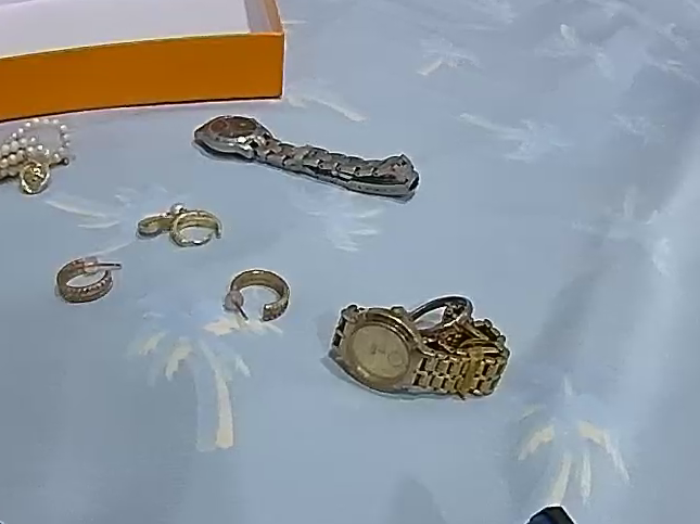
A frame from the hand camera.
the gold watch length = 4.7 centimeters
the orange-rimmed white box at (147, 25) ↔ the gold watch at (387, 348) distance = 29.5 centimeters
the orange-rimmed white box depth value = 36.9 centimeters
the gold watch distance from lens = 17.2 centimeters
